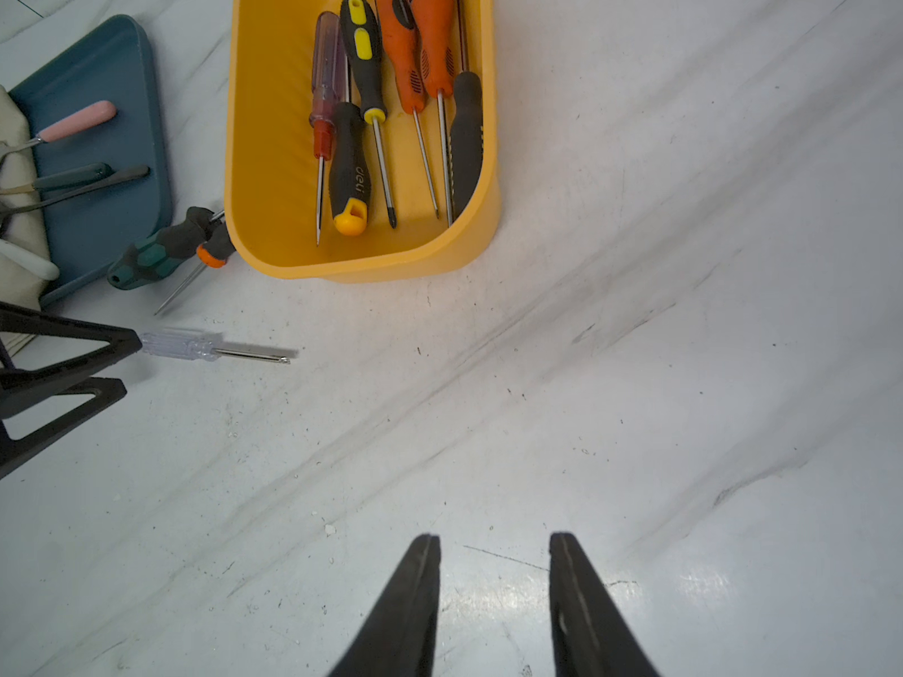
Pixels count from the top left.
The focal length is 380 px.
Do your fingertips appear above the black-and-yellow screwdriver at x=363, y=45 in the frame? no
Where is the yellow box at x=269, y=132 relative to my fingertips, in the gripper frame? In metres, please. left 0.150 meters / up 0.090 meters / forward 0.217 meters
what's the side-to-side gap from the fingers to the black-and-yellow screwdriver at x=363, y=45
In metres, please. left 0.091 meters
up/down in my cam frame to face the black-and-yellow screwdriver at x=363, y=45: up
